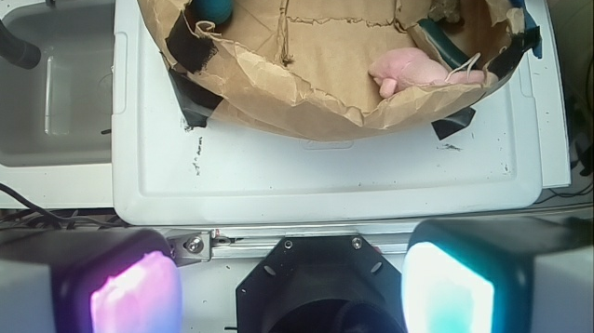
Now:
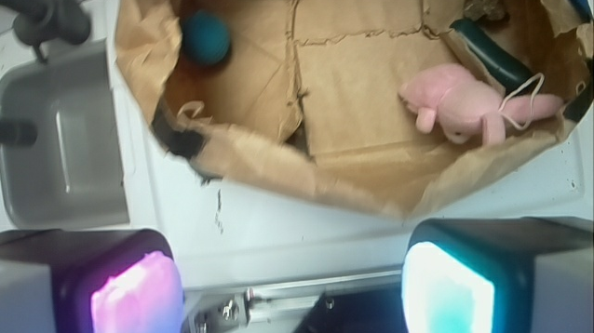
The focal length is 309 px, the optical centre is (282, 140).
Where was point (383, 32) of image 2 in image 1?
[361, 20]
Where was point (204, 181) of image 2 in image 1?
[188, 127]
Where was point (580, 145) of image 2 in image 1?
[514, 136]
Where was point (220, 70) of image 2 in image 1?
[218, 31]
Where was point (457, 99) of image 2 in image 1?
[413, 69]
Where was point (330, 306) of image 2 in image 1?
[288, 246]
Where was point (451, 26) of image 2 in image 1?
[416, 22]
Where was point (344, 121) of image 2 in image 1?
[320, 88]
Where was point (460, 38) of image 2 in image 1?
[422, 31]
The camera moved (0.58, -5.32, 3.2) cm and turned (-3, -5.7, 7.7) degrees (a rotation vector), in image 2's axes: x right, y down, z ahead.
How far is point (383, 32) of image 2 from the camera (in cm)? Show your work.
Same point in image 1: (361, 20)
Lens distortion: small
With the camera's turn undone = (361, 20) rotated by (3, 5.7, -7.7) degrees = (378, -15)
Parallax in y = -15 - 32 = -47 px
Pixels from centre = -15 - 140 = -155 px
Depth = (focal length * move down - pixels from centre * move ahead) / parallax = (309 * (-5.32) - (-155) * 3.2) / (-47) = (-1643.88 - (-496)) / (-47) = -1147.88 / (-47) = 24.4 cm
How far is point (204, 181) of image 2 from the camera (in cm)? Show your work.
Same point in image 1: (188, 127)
Lens distortion: small
With the camera's turn undone = (188, 127) rotated by (3, 5.7, -7.7) degrees = (218, 122)
Parallax in y = 122 - 181 = -59 px
Pixels from centre = 122 - 140 = -18 px
Depth = (focal length * move down - pixels from centre * move ahead) / parallax = (309 * (-5.32) - (-18) * 3.2) / (-59) = (-1643.88 - (-57.6)) / (-59) = -1586.28 / (-59) = 26.9 cm
